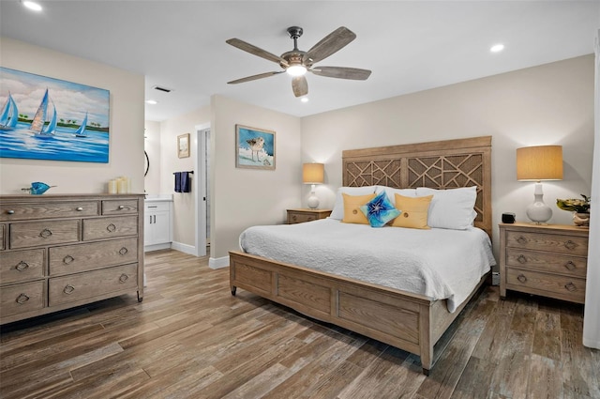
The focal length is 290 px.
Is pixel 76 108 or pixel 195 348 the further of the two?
pixel 76 108

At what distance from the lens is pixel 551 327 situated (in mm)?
2439

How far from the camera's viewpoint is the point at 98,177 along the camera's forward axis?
10.5 ft

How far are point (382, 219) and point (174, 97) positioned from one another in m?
3.54

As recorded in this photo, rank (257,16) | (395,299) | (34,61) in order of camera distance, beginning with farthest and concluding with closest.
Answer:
1. (34,61)
2. (257,16)
3. (395,299)

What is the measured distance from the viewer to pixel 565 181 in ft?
10.3

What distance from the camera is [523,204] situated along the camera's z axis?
3.38m

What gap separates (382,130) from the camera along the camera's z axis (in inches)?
178

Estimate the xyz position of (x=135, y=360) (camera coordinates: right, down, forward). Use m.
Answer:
(-1.13, 1.11, 1.97)

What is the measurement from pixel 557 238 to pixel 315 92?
10.8 feet

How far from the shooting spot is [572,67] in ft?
10.2

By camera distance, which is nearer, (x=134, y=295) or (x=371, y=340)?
(x=371, y=340)

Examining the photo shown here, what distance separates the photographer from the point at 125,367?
1.90m

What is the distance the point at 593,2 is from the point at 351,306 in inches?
118

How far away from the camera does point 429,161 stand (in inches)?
159

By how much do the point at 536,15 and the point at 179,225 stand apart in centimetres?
569

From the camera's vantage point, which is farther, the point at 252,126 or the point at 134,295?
the point at 252,126

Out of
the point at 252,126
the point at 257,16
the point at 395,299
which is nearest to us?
the point at 395,299

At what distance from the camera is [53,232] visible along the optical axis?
252 cm

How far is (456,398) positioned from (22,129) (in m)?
4.08

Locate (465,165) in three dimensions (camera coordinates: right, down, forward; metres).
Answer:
(2.17, -0.44, 3.76)

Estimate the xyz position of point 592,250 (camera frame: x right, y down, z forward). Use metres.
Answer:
(2.17, 0.37, 2.12)

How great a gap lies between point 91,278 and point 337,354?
93.2 inches
